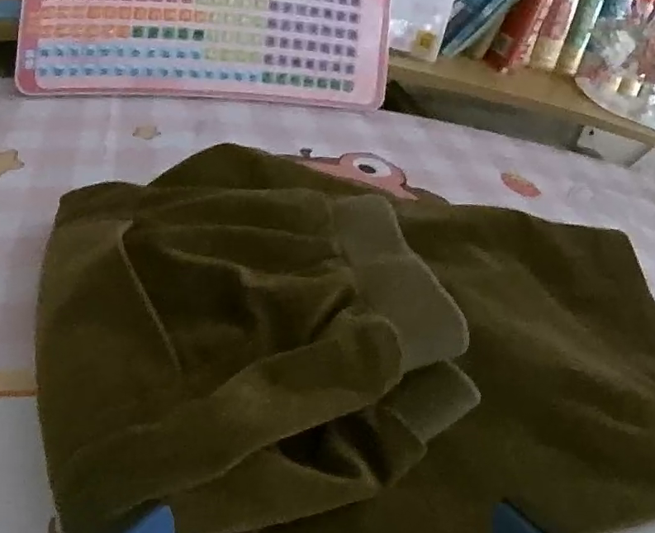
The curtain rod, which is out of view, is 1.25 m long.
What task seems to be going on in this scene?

Someone or something seems to be folding a garment on a table.

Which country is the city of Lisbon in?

Portugal

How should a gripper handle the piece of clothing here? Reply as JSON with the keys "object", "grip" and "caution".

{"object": "olive-green garment", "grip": "pinch a folded edge or cuff", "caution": "lift slowly so the folds stay in place"}

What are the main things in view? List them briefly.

Folded garment, pink board, checked tablecloth, shelf, books

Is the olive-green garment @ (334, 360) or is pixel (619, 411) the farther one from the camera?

pixel (619, 411)

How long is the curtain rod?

The curtain rod is 1.25 m long.

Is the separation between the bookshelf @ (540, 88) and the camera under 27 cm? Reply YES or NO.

NO

